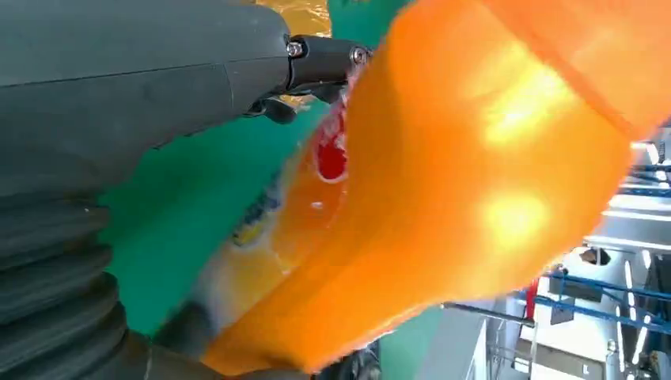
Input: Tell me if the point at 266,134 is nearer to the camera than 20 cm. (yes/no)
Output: No
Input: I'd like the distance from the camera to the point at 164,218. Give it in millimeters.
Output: 297
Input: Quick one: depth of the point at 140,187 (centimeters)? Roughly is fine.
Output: 28
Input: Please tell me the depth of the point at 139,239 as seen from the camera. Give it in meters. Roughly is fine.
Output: 0.28
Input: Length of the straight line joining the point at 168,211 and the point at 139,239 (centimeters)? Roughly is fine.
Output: 3
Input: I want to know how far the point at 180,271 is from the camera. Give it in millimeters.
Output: 314
